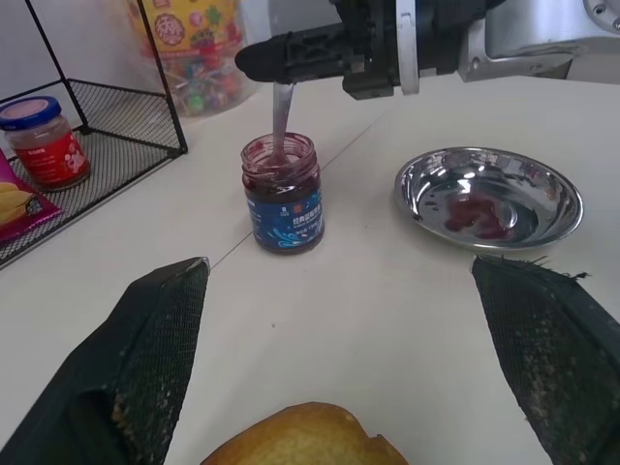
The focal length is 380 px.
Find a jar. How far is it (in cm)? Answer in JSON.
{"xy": [283, 193], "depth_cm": 26.0}
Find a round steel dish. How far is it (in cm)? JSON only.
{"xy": [485, 199], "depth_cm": 32.4}
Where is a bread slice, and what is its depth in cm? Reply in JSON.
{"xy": [313, 433], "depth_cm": 17.7}
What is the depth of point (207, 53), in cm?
48.4
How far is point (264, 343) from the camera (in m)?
0.24
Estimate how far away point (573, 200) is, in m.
0.28
